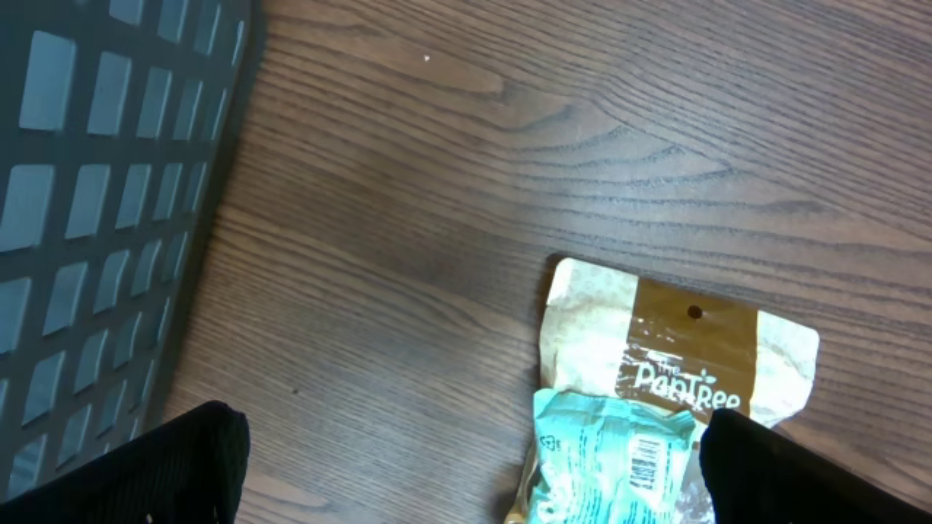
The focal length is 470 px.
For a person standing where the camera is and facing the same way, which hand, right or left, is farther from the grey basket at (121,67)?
Right.
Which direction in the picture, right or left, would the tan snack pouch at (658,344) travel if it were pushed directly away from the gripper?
Right.
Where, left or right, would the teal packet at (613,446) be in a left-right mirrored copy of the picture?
Left.
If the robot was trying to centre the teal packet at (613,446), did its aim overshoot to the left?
Yes.
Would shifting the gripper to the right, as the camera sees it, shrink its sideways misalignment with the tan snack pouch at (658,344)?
Yes.
